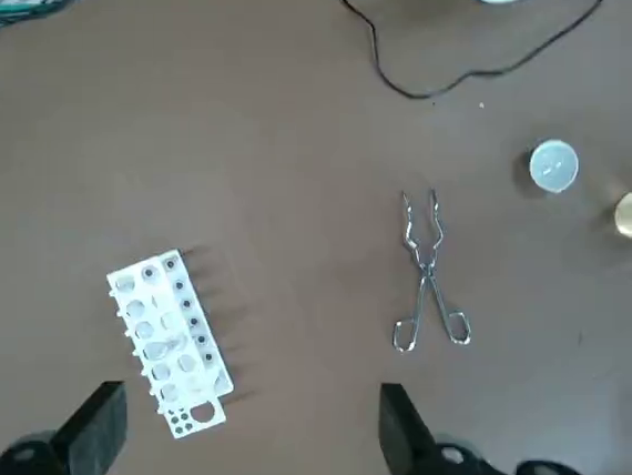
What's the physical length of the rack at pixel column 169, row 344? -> It's about 22.3 cm long.
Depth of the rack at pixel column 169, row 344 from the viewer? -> About 53.0 cm from the camera.
